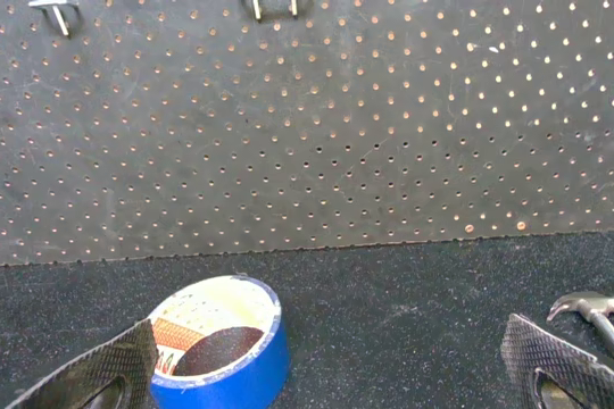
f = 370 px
### Suppose you drive the end effector forward by 40 cm. Would you still come up short of the pegboard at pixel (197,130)? (yes/no)
No.

### teleop check: sideways distance from claw to the hammer at pixel (594,305) in centimeters?
18.9 cm right.

### Current distance from fingertips to the tape roll in centimeters?
19.4 cm.

